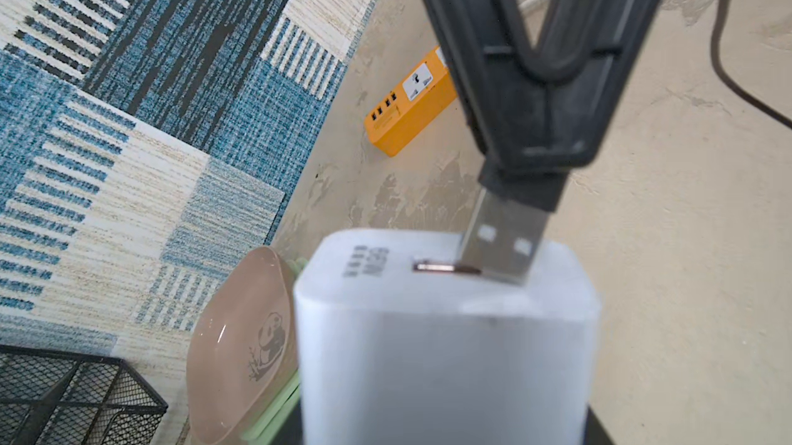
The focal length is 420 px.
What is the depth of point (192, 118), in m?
0.515
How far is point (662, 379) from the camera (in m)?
0.238
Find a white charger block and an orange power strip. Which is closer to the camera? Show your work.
White charger block: pixel (490, 426), depth ≈ 5.9 cm
Orange power strip: pixel (419, 97), depth ≈ 43.9 cm
Comparison: 5.9 < 43.9
Closer to the camera: white charger block
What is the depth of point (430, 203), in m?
0.405
